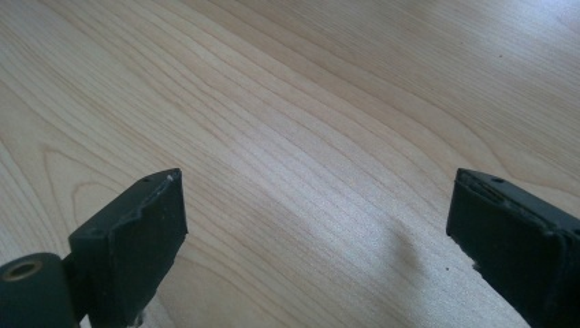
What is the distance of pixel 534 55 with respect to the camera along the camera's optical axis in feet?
0.515

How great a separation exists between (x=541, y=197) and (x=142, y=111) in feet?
0.610

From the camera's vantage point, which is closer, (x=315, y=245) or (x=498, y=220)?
(x=498, y=220)

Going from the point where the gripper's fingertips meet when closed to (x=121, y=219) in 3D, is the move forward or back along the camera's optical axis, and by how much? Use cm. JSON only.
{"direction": "back", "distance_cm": 5.1}

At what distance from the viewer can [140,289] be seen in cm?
6.6

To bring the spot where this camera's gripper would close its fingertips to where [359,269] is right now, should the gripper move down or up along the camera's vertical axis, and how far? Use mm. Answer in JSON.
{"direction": "down", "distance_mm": 35}

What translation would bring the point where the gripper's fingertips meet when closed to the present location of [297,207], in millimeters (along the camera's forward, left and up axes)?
(14, 5, -12)

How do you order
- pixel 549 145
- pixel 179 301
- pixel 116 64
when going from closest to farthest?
pixel 179 301 < pixel 549 145 < pixel 116 64

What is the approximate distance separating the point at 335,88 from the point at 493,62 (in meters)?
0.085

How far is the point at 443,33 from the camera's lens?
0.166 meters

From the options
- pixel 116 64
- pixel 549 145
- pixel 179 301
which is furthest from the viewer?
pixel 116 64

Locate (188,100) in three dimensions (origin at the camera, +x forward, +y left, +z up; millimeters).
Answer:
(151, 52, 32)

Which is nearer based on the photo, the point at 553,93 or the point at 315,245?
the point at 315,245

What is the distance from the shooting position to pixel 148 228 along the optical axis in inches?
2.73

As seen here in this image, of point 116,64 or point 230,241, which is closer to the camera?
point 230,241

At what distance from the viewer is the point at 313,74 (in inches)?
6.12

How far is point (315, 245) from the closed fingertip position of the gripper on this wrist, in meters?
0.027

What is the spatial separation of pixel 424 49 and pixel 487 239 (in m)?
0.119

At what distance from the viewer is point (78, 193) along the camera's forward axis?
0.132m

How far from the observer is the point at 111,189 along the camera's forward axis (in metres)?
0.132

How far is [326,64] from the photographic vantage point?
158 millimetres

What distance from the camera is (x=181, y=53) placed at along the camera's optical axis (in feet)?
0.540

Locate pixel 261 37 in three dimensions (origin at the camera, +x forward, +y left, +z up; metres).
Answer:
(0.168, 0.016, 0.072)

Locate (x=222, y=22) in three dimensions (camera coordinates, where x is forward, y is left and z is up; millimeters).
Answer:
(175, 40, 83)

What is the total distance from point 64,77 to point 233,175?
0.374 ft

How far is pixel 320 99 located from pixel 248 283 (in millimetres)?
91

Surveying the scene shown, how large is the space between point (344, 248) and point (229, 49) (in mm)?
121
